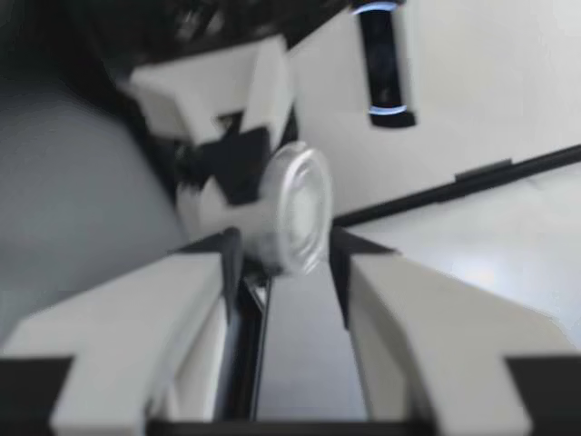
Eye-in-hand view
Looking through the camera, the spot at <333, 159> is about 85 centimeters away.
